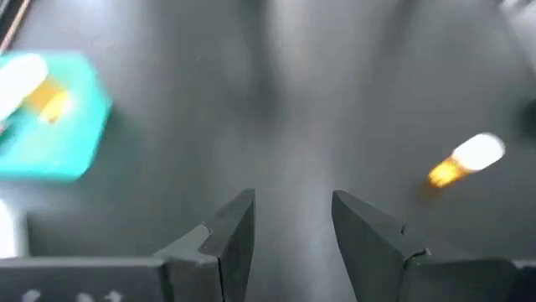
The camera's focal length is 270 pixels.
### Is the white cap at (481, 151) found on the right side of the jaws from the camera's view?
Yes.

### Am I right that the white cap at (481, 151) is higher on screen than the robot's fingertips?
Yes.

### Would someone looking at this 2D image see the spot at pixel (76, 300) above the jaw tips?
No.

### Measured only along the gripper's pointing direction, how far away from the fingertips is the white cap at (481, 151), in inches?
About 5.2 inches.

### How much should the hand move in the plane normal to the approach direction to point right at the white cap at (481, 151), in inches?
Right 7.1 inches / down 1.0 inches.

